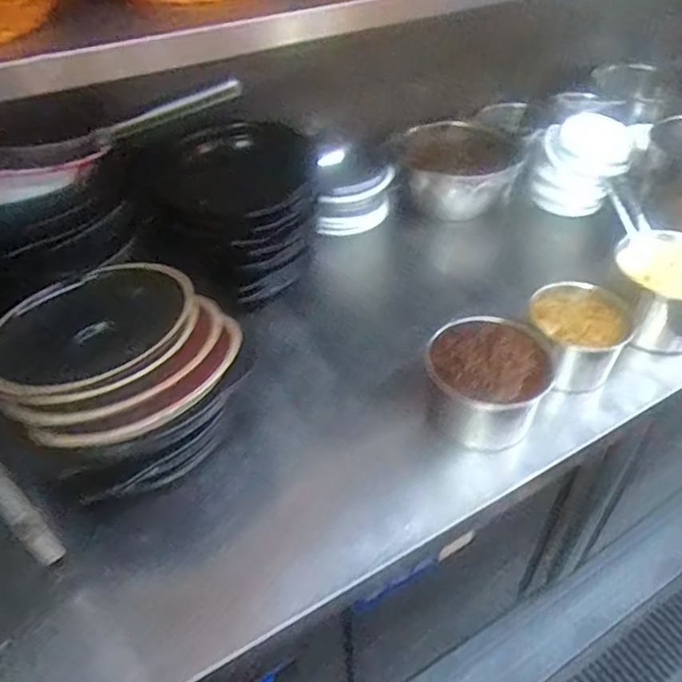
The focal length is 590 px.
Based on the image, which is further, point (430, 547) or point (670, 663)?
point (670, 663)

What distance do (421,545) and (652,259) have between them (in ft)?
2.026

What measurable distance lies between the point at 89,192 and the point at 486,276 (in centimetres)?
81.4

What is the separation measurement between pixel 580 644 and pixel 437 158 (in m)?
1.185

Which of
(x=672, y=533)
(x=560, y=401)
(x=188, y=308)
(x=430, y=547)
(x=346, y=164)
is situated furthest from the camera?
(x=672, y=533)

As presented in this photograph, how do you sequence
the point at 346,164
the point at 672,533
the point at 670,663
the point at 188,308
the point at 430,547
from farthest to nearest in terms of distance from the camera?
1. the point at 672,533
2. the point at 670,663
3. the point at 346,164
4. the point at 430,547
5. the point at 188,308

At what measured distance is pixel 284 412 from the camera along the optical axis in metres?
0.863

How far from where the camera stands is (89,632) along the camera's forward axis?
2.200ft

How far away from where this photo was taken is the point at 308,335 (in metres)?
1.027

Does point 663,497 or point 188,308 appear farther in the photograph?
point 663,497

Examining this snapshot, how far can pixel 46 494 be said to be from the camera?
0.712m

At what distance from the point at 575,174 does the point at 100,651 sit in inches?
45.13

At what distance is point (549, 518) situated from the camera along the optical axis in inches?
41.41

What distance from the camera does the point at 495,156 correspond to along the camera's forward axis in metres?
1.373

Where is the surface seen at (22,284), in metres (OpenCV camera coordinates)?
(-0.427, -0.076, 0.787)

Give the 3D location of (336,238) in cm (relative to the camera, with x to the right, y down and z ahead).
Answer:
(-0.9, -21.4, 121.8)

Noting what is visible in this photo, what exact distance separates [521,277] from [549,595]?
796mm

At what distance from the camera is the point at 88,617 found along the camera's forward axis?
68.3cm

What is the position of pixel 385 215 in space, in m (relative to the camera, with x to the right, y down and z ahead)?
(0.094, -0.268, 1.243)

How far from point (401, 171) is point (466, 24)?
39.0 centimetres

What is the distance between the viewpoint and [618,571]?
4.869 feet

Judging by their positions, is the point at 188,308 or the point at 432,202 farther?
the point at 432,202

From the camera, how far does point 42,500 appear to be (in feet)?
2.354
